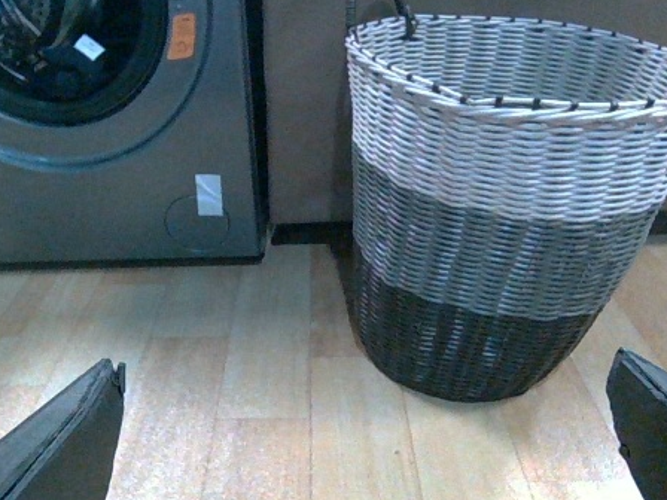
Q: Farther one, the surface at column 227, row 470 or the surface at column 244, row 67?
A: surface at column 244, row 67
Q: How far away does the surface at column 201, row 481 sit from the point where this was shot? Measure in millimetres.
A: 673
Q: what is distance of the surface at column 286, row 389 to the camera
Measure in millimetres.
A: 802
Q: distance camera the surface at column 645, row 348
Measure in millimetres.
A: 863
